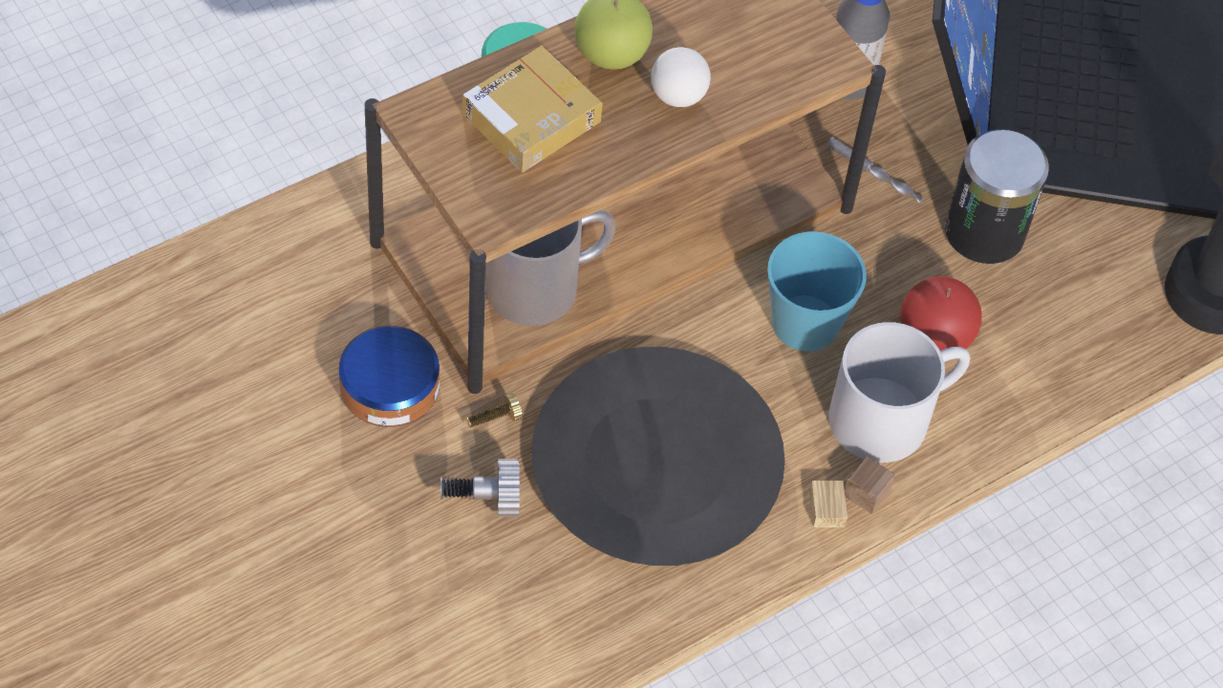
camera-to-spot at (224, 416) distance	2.08 m
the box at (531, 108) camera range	1.99 m
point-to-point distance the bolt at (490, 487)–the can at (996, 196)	0.51 m
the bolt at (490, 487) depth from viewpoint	2.02 m
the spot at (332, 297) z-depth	2.15 m
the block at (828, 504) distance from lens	2.05 m
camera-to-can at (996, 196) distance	2.13 m
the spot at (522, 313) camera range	2.12 m
